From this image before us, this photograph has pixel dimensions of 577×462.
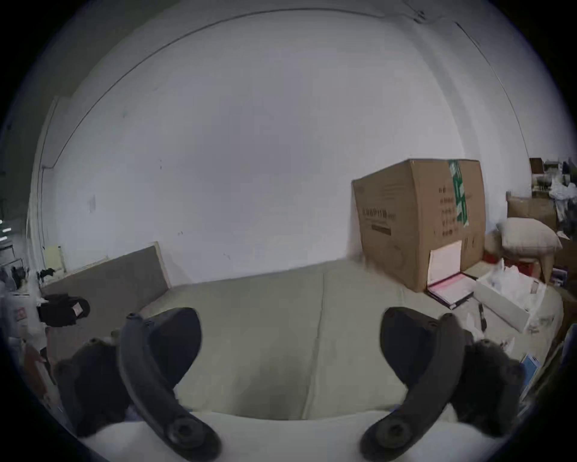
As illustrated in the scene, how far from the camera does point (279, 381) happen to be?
1.008 feet

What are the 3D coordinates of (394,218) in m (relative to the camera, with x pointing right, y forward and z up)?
(0.457, 0.643, 0.057)

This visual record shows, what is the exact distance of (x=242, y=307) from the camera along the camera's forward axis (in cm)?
70.8

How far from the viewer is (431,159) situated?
0.45 meters

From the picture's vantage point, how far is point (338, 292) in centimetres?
68.9

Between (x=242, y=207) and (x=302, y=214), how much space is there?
39.2 cm

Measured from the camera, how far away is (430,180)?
459 millimetres

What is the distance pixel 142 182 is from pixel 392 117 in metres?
2.09

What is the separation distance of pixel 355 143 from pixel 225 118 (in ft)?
3.06

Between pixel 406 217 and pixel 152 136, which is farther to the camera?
pixel 152 136

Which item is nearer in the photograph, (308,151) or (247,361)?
(247,361)

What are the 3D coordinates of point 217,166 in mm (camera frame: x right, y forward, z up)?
(-483, 1051, 441)

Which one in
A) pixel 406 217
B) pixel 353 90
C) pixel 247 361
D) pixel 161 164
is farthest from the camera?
pixel 161 164

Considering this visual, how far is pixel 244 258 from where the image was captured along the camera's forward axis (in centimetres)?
113.1

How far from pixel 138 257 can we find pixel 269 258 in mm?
946

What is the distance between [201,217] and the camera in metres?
1.10

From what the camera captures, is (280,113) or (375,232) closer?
(375,232)

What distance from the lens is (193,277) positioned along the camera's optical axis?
115.6 cm

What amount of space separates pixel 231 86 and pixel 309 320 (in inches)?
62.09

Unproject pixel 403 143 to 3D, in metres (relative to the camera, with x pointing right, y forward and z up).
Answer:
(0.870, 0.986, 0.661)

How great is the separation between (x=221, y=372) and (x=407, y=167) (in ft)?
2.85

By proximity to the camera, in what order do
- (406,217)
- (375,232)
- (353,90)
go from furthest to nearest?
(353,90) > (375,232) > (406,217)

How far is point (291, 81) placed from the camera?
0.95 metres
